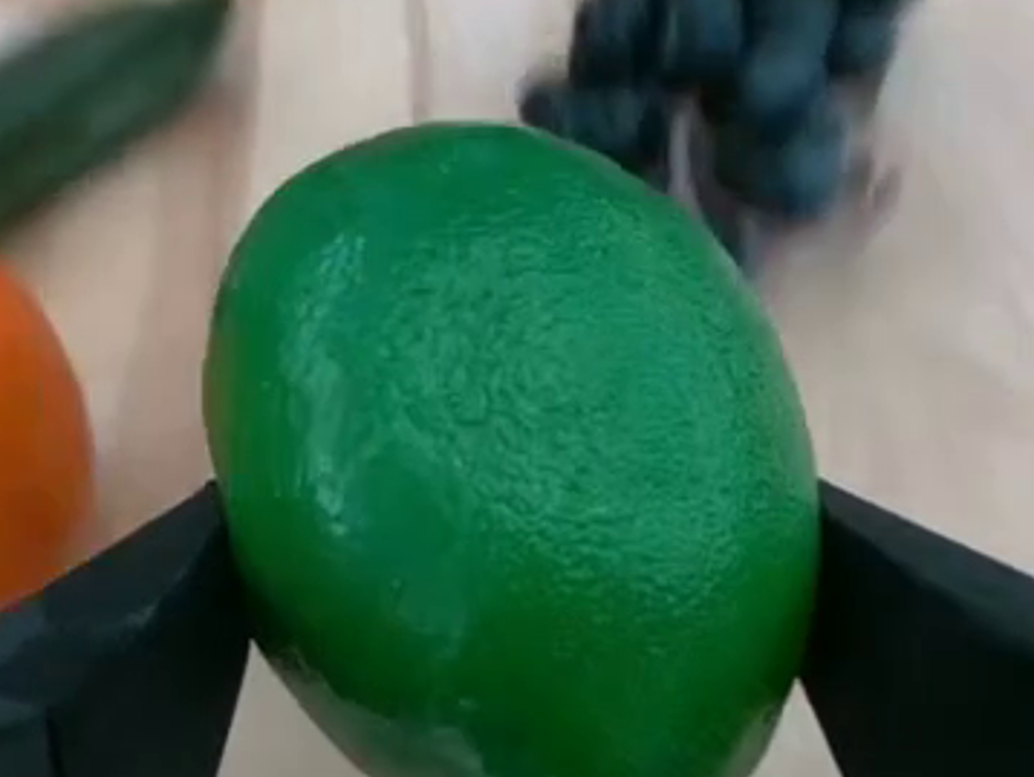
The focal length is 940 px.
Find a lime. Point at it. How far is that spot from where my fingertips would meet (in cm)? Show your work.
Where the fingertips would meet: at (507, 511), depth: about 10.9 cm
Lime: at (515, 478), depth: about 8.1 cm
Forward = object depth - fingertip depth = 8.1 - 10.9 = -2.8 cm
Right of the fingertips: about -0.2 cm
Down from the fingertips: about -0.8 cm
Total distance = sqrt(forward^2 + right^2 + down^2) = sqrt((-2.8)^2 + (-0.2)^2 + (-0.8)^2) = 2.9 cm
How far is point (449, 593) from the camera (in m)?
0.081
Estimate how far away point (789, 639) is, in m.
0.088
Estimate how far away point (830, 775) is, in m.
0.146
